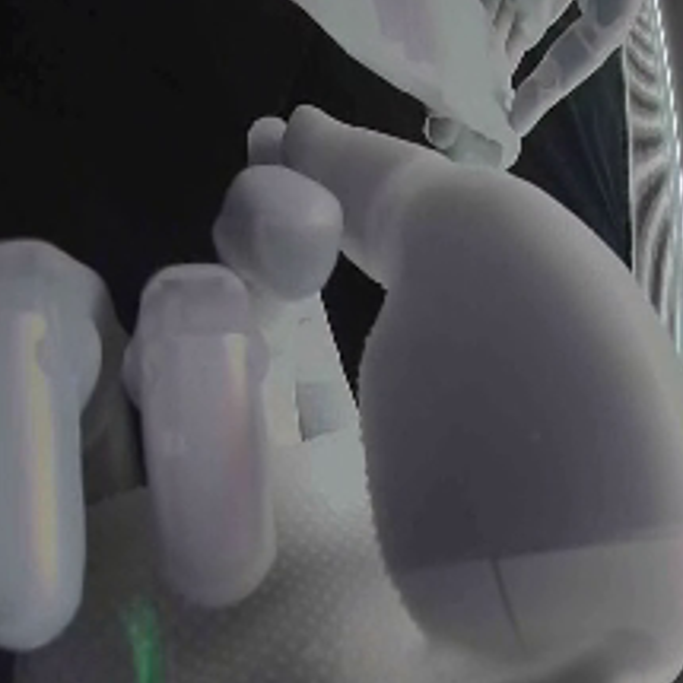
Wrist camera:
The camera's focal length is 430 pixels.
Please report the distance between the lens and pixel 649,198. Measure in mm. 1268 mm
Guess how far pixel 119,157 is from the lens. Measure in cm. 48.1 cm
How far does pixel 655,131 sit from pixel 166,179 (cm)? 171.9 cm
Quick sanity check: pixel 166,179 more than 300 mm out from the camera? yes
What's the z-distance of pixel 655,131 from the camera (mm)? 1297 mm
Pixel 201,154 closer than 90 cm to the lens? yes
